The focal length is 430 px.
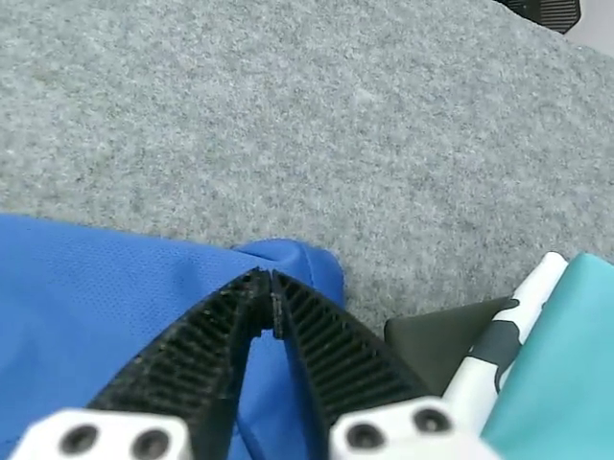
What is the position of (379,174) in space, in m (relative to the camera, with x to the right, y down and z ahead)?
(0.040, -0.025, 0.223)

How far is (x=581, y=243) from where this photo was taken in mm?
234

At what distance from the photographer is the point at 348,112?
0.232 m

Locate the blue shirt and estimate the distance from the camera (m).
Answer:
[95, 288], 0.171 m

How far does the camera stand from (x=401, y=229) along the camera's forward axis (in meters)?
0.215

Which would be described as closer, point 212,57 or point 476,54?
point 212,57

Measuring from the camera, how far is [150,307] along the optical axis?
171 mm

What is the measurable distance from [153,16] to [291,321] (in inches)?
7.55

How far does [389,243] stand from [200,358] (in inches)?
5.25

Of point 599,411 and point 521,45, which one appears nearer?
point 599,411

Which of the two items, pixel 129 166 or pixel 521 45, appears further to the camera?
pixel 521 45

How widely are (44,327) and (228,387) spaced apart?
4.23 inches

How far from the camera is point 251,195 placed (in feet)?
0.671

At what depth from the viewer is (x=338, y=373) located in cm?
9.3

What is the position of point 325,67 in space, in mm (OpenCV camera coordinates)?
(13, -86, 238)

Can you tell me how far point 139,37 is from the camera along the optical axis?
0.222 metres

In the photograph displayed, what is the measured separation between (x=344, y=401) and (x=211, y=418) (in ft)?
0.085

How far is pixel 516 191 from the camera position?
236mm
